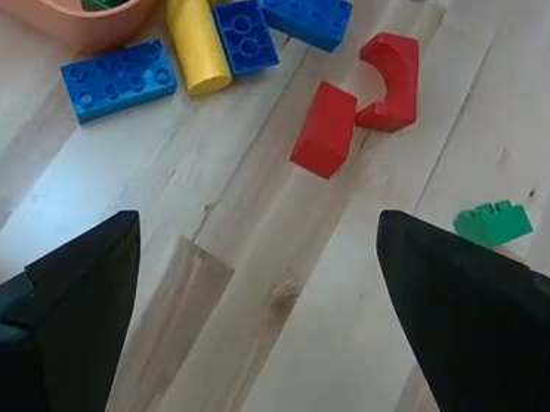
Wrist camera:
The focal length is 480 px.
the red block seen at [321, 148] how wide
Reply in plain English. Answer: The real width of the red block seen at [321, 148] is roughly 31 mm.
